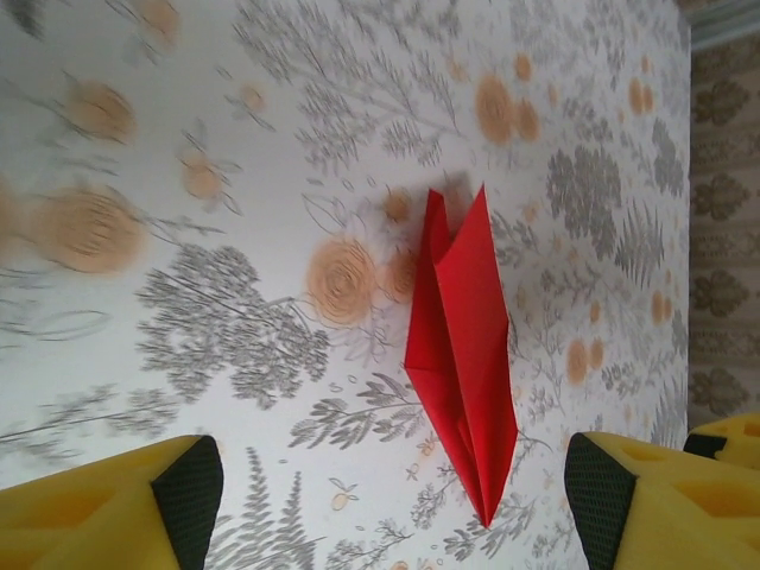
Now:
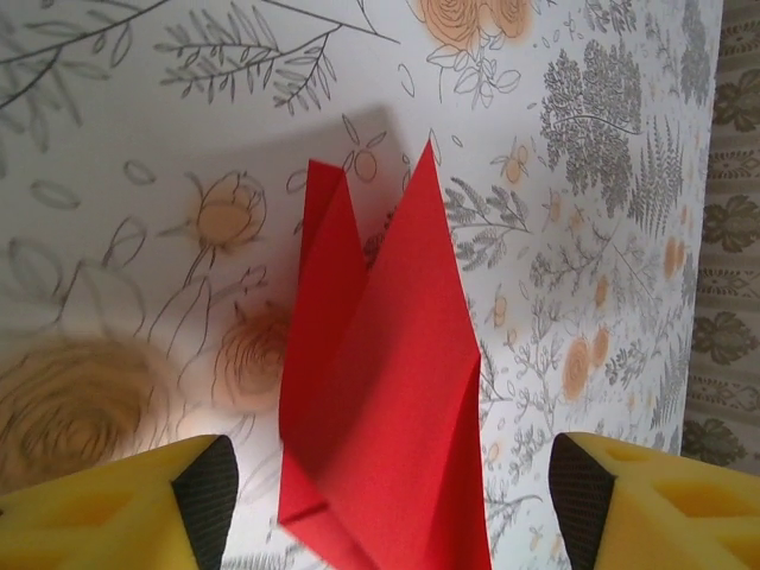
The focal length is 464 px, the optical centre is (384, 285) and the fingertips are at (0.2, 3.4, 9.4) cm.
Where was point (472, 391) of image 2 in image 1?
[502, 340]
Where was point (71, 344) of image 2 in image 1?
[345, 243]
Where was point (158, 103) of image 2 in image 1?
[380, 156]
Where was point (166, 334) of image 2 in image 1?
[372, 250]
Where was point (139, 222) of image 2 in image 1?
[369, 201]
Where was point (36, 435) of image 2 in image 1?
[330, 276]
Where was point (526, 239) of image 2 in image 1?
[538, 257]
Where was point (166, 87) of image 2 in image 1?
[383, 150]
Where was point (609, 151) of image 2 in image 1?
[596, 215]
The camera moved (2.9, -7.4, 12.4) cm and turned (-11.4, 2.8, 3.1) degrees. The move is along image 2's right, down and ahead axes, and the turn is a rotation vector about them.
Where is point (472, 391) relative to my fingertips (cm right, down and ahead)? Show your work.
In image 1: (502, 340)
Lens distortion: small
Without the rotation = (502, 340) rotated by (11.4, -2.8, -3.1) degrees = (478, 241)
Shift in y = 241 − 391 = -150 px
Pixels from centre = 241 − 285 = -44 px
Depth = (focal length × move down − pixels from centre × move ahead) ÷ shift = (464 × (-7.4) − (-44) × 12.4) ÷ (-150) = (-3433.6 − (-545.6)) ÷ (-150) = -2888 ÷ (-150) = 19.3 cm
Right of the camera = (x − centre x) × depth ÷ focal length = (472 − 384) × 19.3 ÷ 464 = 3.7 cm
Down from the camera = (y − centre y) × depth ÷ focal length = (391 − 285) × 19.3 ÷ 464 = 4.4 cm
From the fingertips = (right, down, depth) − fingertips = (3.7, 4.4, 19.3) − (0.2, 3.4, 9.4) = (3.5, 1.0, 9.9) cm
Between the fingers? no
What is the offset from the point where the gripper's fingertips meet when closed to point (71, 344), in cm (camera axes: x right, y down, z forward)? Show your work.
In image 1: (345, 243)
Lens distortion: small
Without the rotation = (345, 243) rotated by (11.4, -2.8, -3.1) degrees = (315, 149)
Shift in x = 315 − 71 = 244 px
Pixels from centre = 315 − 384 = -69 px
Depth = (focal length × move right − pixels from centre × move ahead) ÷ shift = (464 × 2.9 − (-69) × 12.4) ÷ 244 = (1345.6 − (-855.6)) ÷ 244 = 2201.2 ÷ 244 = 9.0 cm
Right of the camera = (x − centre x) × depth ÷ focal length = (71 − 384) × 9.0 ÷ 464 = -6.1 cm
Down from the camera = (y − centre y) × depth ÷ focal length = (344 − 285) × 9.0 ÷ 464 = 1.1 cm
From the fingertips = (right, down, depth) − fingertips = (-6.1, 1.1, 9.0) − (0.2, 3.4, 9.4) = (-6.3, -2.3, -0.4) cm
Between the fingers? no
